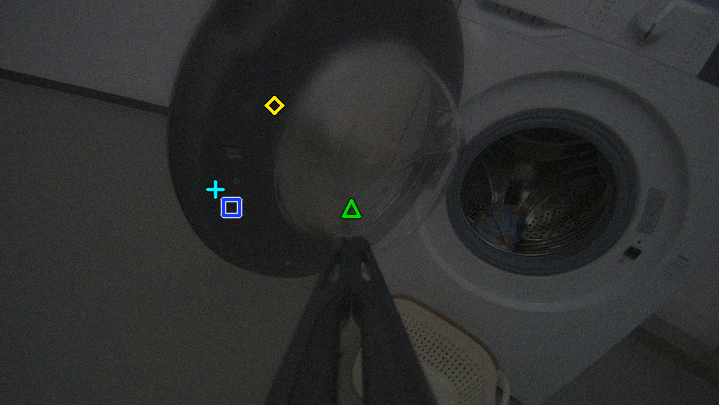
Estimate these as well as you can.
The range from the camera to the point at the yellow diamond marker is 9.5 inches.
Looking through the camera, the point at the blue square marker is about 10.3 inches away.
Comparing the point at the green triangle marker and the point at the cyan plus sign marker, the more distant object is the point at the green triangle marker.
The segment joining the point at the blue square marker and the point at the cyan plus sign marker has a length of 1.0 inches.
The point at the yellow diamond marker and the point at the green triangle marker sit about 5.7 inches from each other.
